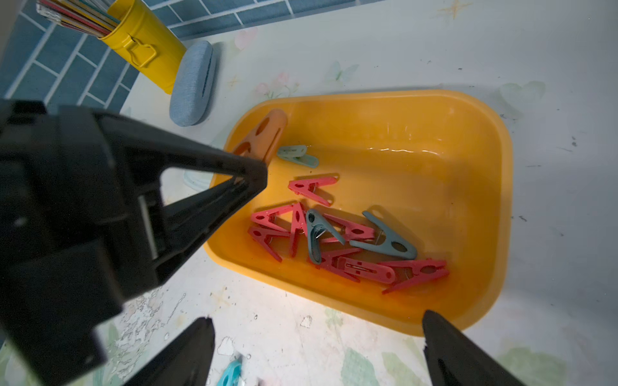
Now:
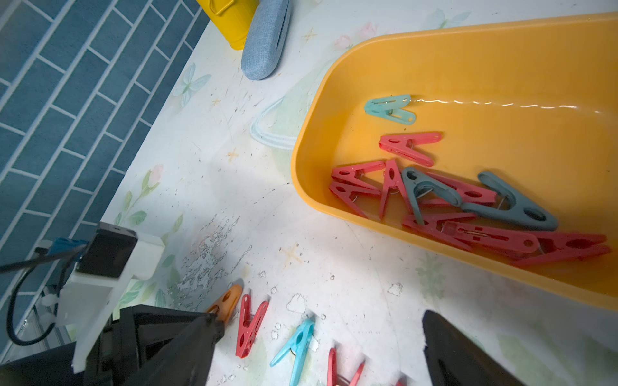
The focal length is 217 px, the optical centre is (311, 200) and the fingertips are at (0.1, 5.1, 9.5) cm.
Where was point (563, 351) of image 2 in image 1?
[426, 360]
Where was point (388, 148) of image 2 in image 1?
[295, 191]
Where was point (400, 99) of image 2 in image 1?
[299, 149]
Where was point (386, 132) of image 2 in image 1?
[296, 175]
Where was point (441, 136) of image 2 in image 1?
[337, 178]
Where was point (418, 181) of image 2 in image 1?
[315, 224]
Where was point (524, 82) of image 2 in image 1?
[394, 133]
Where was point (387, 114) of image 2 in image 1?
[295, 159]
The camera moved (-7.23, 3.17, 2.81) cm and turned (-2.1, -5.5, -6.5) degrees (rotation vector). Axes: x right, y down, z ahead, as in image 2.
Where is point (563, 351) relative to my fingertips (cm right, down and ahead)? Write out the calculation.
Same point in image 1: (426, 360)
Lens distortion: small
Corrected for the turn = (426, 360) rotated by (2.1, 5.5, 6.5) degrees = (431, 369)
Parallax in x = 431 - 563 = -132 px
Pixels from centre = 431 - 311 = 120 px
Depth = (focal length * move right - pixels from centre * move ahead) / parallax = (217 * (-7.23) - 120 * 2.81) / (-132) = (-1568.91 - 337.2) / (-132) = -1906.11 / (-132) = 14.4 cm
Right of the camera ~ 16.8 cm
Down from the camera ~ 9.4 cm
Offset = (right, down, depth) - fingertips = (16.8, 9.4, 14.4) - (0.1, 5.1, 9.5) = (16.7, 4.3, 4.9) cm
Between the fingers? no
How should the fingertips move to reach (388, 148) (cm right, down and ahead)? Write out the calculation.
Same point in image 1: (295, 191)
Lens distortion: small
Corrected for the turn = (295, 191) rotated by (2.1, 5.5, 6.5) degrees = (317, 182)
Parallax in x = 317 - 388 = -71 px
Pixels from centre = 317 - 311 = 6 px
Depth = (focal length * move right - pixels from centre * move ahead) / parallax = (217 * (-7.23) - 6 * 2.81) / (-71) = (-1568.91 - 16.86) / (-71) = -1585.77 / (-71) = 22.3 cm
Right of the camera ~ 7.9 cm
Down from the camera ~ -5.0 cm
Offset = (right, down, depth) - fingertips = (7.9, -5.0, 22.3) - (0.1, 5.1, 9.5) = (7.8, -10.1, 12.8) cm
Between the fingers? no
